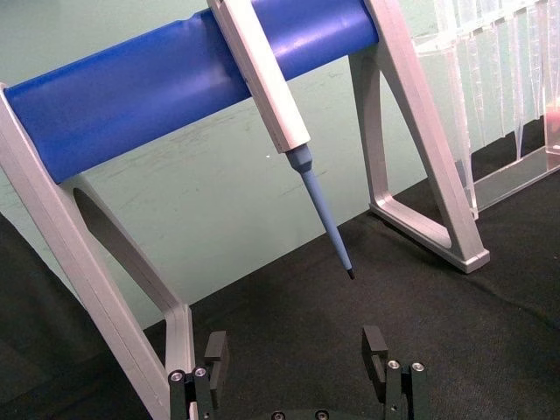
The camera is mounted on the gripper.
Query: Please report how much more distance separates the camera from pixel (100, 148) than from pixel (393, 374).
Result: Approximately 10.2 centimeters
Query: Next, the distance between pixel (438, 185) and pixel (80, 54).
Result: Approximately 57.0 centimeters
Query: Could you estimate how far pixel (438, 185) is from the camera?
Result: Approximately 28.5 centimeters
Query: From this vantage point, how far off is pixel (97, 300)?
Result: Approximately 23.5 centimeters
Query: Tell me how far into the scene pixel (80, 54) sits, measured from the camera.
Result: Approximately 54.9 centimeters
Query: Need to know if pixel (211, 386) is further from the camera than pixel (152, 372).
Result: No
